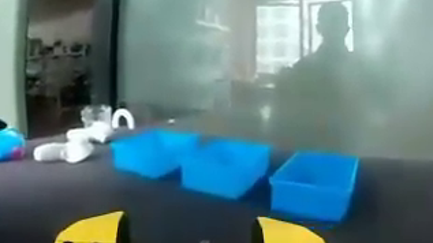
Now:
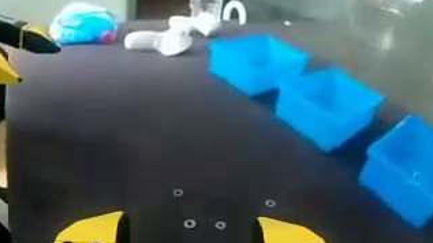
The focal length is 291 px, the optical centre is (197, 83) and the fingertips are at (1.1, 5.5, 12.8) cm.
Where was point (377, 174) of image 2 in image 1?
[285, 195]
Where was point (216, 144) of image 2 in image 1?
[141, 216]
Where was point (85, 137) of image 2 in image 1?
[25, 230]
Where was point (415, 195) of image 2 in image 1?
[327, 197]
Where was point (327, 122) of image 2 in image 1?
[230, 174]
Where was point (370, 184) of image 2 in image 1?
[282, 207]
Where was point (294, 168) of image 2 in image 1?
[213, 216]
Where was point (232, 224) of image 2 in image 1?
out of view
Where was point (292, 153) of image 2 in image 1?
[208, 207]
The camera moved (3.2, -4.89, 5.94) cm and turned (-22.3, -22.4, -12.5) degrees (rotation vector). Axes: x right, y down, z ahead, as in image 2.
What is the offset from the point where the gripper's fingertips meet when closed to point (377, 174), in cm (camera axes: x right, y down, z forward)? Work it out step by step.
In image 1: (285, 195)
Lens distortion: noticeable, but triangulation still works here
Without the rotation = (285, 195) rotated by (22.3, 22.4, 12.5) degrees = (399, 117)
Shift in y = 117 - 174 = -57 px
Pixels from centre = 117 - 83 = 34 px
Depth = (focal length · move down - pixels from centre · move ahead) / shift = (291 · (-4.89) - 34 · 5.94) / (-57) = (-1422.99 - 201.96) / (-57) = -1624.95 / (-57) = 28.5 cm
Right of the camera ≈ 21.4 cm
Down from the camera ≈ 10.8 cm
From the fingertips = (right, down, depth) - fingertips = (21.4, 10.8, 28.5) - (1.1, 5.5, 12.8) = (20.3, 5.3, 15.7) cm
Between the fingers? no
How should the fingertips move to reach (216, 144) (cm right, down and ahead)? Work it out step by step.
In image 1: (141, 216)
Lens distortion: too large to triangulate
Depth by eye ≈ 35.0 cm
Right of the camera ≈ 2.3 cm
Down from the camera ≈ 7.5 cm
From the fingertips = (right, down, depth) - fingertips = (2.3, 7.5, 35.0) - (1.1, 5.5, 12.8) = (1.2, 2.0, 22.2) cm
Between the fingers? no
